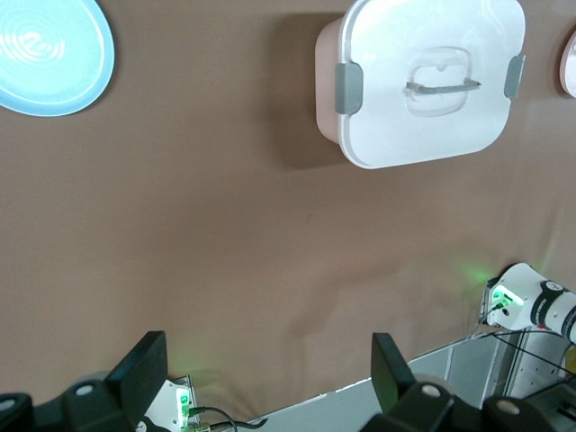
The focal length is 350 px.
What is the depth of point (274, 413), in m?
0.876
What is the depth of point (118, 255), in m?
0.590
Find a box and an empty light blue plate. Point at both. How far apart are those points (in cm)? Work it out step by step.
Box: at (423, 116), depth ≈ 52.9 cm
Empty light blue plate: at (49, 54), depth ≈ 45.6 cm
Offset across the image ≈ 52.3 cm
Depth offset = 52.9 - 45.6 = 7.3 cm
Distance = sqrt(offset across the image^2 + depth offset^2) = sqrt(52.3^2 + 7.3^2) = 52.8 cm
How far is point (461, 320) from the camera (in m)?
1.033
